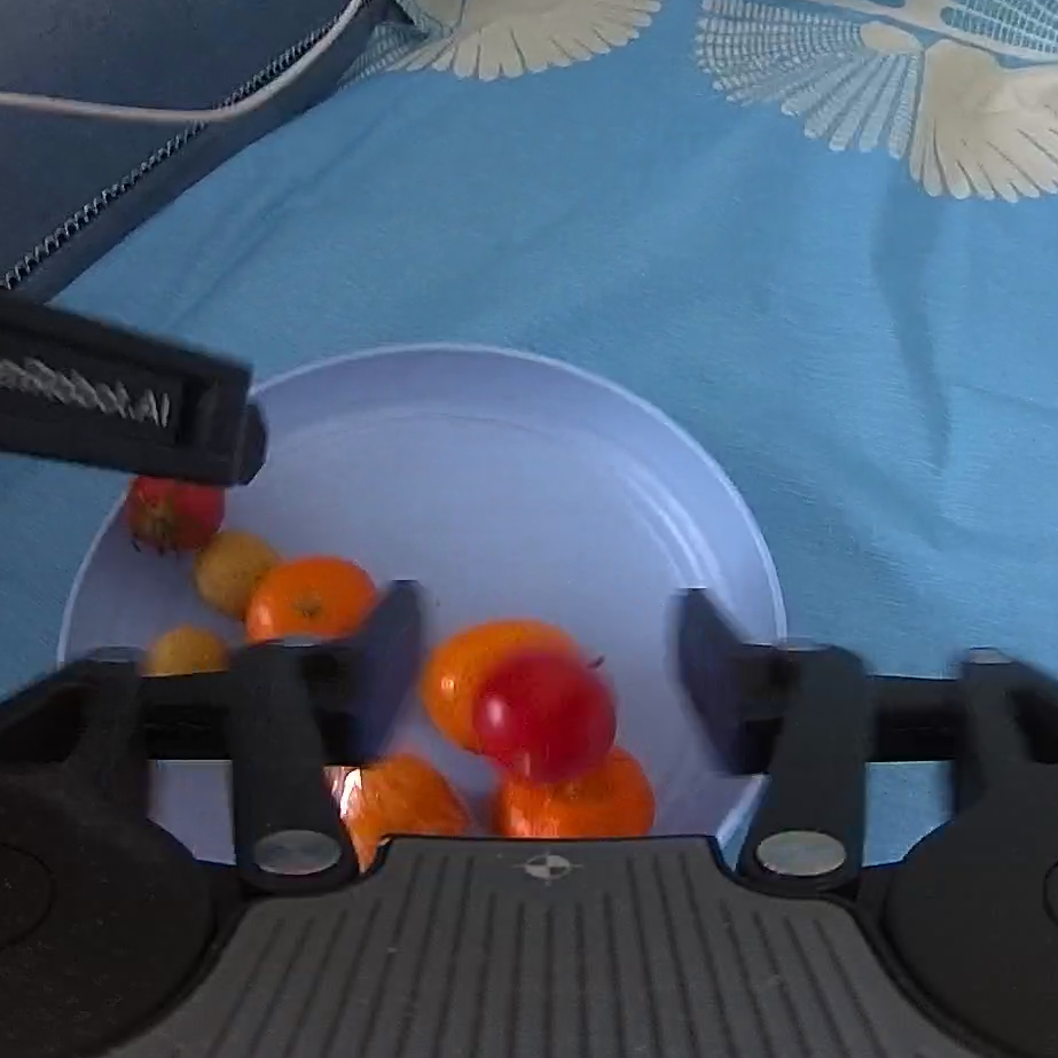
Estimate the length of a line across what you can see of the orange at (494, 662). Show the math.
Real size ~ 3.7 cm
Edge pixels: (432, 722), (538, 621)
Apparent size = sqrt((538 - 432)**2 + (722 - 621)**2) = 146 px
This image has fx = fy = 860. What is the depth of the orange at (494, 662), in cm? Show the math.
Distance = focal length * real size / apparent size = 860 * 3.7 / 146 = 21.8 cm
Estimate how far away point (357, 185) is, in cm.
39.0
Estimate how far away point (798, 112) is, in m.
0.403
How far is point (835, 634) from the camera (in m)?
0.232
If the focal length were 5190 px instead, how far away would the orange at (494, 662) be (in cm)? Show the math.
Distance = focal length * real size / apparent size = 5190 * 3.7 / 146 = 131.5 cm
